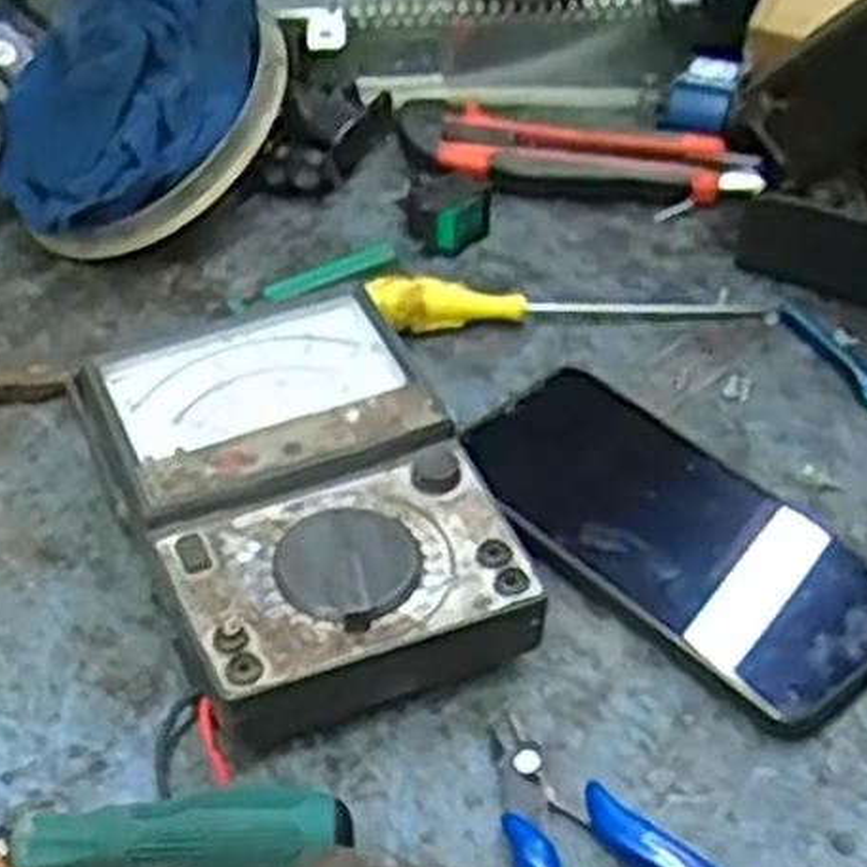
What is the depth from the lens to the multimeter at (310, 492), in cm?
47.9
